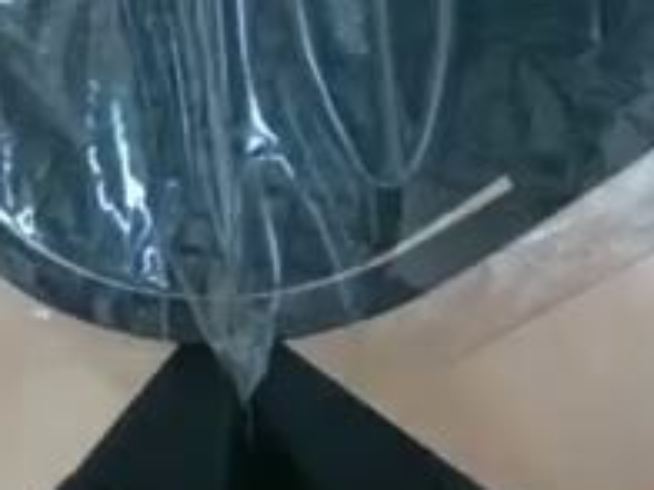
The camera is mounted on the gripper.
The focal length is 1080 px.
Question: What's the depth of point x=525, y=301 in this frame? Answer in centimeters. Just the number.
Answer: 28.1

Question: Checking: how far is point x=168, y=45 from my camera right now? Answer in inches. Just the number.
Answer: 4.4

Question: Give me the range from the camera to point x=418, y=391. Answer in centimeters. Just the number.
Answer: 26.2

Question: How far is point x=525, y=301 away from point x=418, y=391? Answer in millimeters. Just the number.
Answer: 39

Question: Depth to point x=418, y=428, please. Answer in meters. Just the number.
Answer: 0.257

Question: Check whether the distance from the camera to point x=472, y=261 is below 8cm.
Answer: No.

